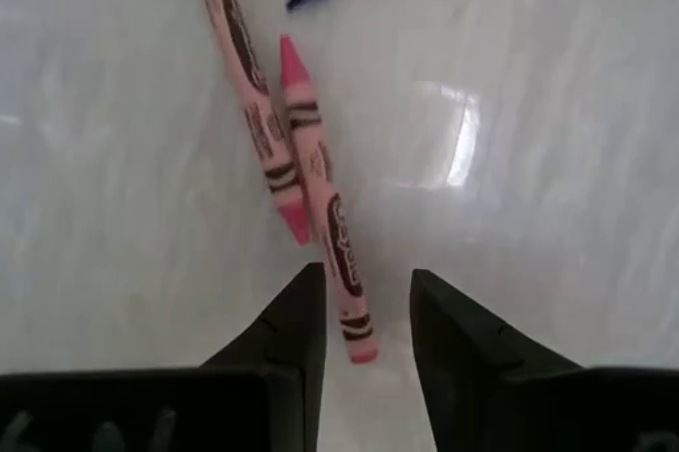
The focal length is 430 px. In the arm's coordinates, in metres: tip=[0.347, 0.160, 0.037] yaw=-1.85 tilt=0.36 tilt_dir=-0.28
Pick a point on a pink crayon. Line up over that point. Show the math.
Pink crayon: at (324, 227)
Going straight down, the gripper lands at: (366, 283)
Error right in the image: about -0.012 m
Error up in the image: about 0.015 m
Image right, in the arm's axes = (cos(yaw), sin(yaw)) = (cos(-1.85), sin(-1.85)) = (-0.276, -0.961)
Image up, in the arm's axes = (-sin(yaw), cos(yaw)) = (0.961, -0.276)
Move = error right * image right + error up * image up = -0.012 * (-0.276, -0.961) + 0.015 * (0.961, -0.276) = (0.018, 0.007) m
Target = tip + move = (0.347, 0.160) + (0.018, 0.007) = (0.365, 0.167) m
Length of the move = sqrt(0.018^2 + 0.007^2) = 0.019 m
Lined up already (within 0.02 m)? 0.019 < 0.02, so yes
